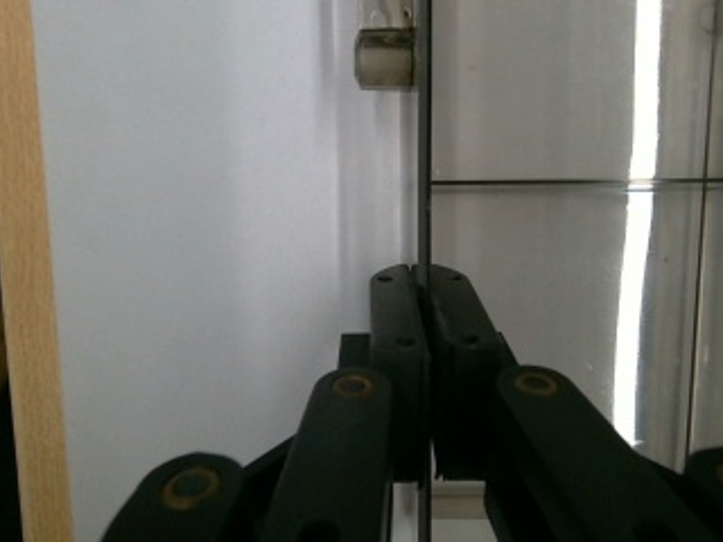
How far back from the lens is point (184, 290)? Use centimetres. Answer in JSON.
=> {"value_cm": 11.3}
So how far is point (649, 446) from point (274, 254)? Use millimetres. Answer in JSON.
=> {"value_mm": 102}
